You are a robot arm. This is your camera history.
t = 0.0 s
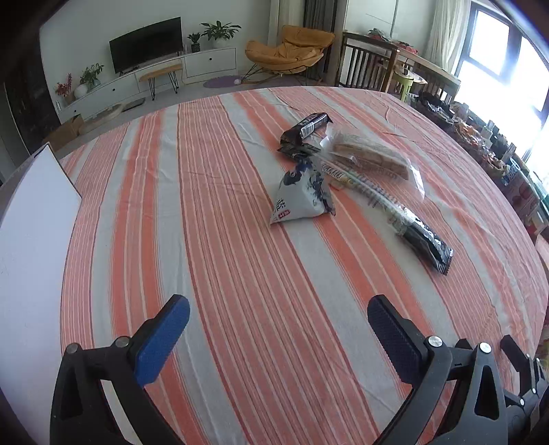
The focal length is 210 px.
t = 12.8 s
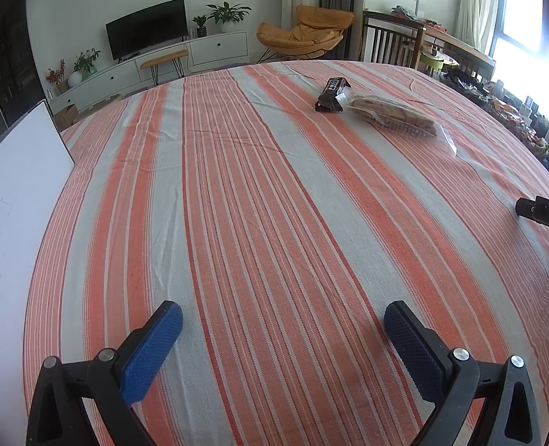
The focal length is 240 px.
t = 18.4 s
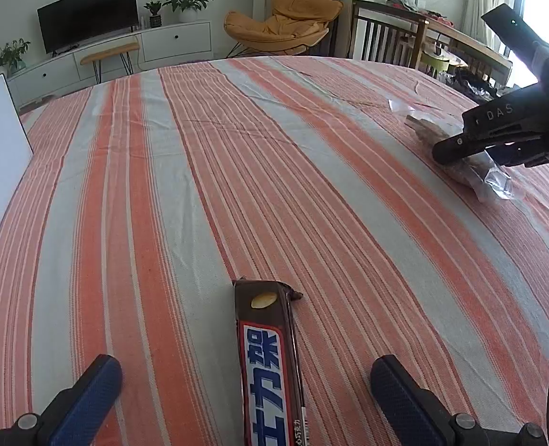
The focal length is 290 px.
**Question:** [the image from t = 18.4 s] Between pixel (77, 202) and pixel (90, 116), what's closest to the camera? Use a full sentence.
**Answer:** From the camera's viewpoint, the closer of pixel (77, 202) and pixel (90, 116) is pixel (77, 202).

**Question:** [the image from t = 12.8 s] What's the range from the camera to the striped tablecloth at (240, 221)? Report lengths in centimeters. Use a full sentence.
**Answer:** The picture puts the striped tablecloth at (240, 221) at a depth of 14.4 cm.

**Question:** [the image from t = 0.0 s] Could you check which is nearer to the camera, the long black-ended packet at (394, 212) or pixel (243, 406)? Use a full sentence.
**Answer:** Checking the long black-ended packet at (394, 212) against pixel (243, 406), the one with less depth is pixel (243, 406).

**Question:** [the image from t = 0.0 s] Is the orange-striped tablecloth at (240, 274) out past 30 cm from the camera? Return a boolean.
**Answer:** False

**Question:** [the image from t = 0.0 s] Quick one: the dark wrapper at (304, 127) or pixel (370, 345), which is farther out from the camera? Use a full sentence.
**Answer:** Given pixel (370, 345) and the dark wrapper at (304, 127), the farther one from the lens is the dark wrapper at (304, 127).

